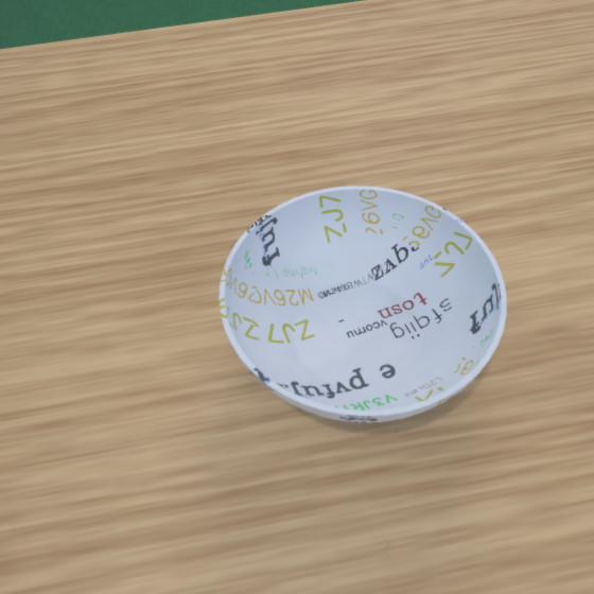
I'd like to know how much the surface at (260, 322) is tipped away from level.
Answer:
45°.
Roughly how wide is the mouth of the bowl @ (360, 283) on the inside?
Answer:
120 mm.
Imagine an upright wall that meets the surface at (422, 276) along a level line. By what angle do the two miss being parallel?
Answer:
50°.
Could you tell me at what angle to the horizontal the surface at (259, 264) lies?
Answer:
57°.
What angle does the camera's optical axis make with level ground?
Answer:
54°.
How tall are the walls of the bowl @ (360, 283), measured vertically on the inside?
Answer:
38 mm.
